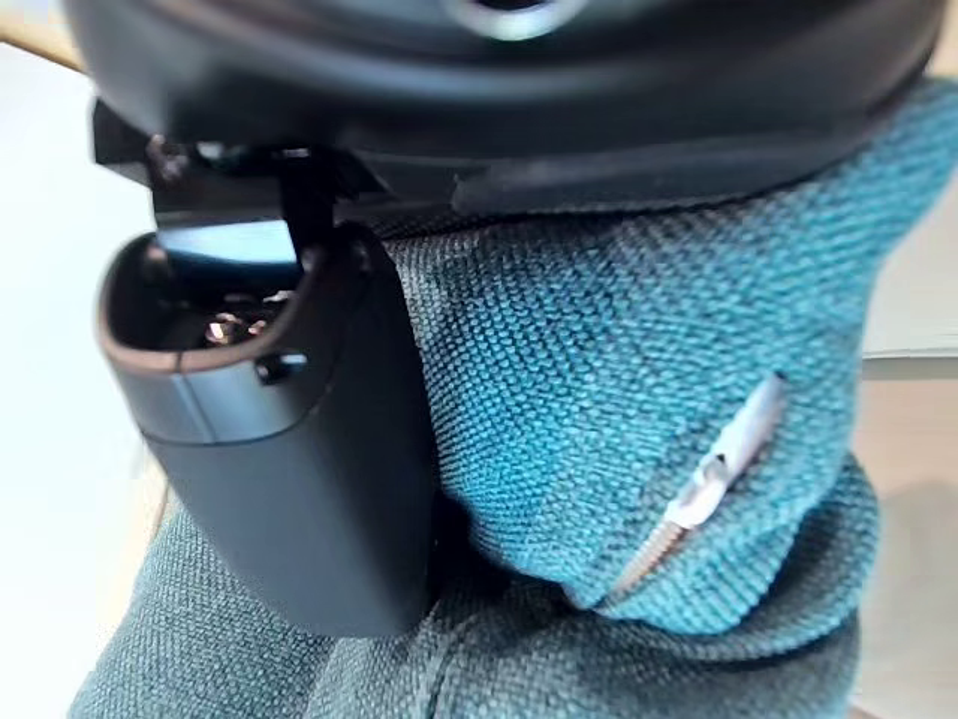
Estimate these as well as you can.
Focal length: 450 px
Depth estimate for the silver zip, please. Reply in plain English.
The silver zip appears at a camera distance of 0.059 metres.
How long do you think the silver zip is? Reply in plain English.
From one end to the other, the silver zip is roughly 0.037 metres.
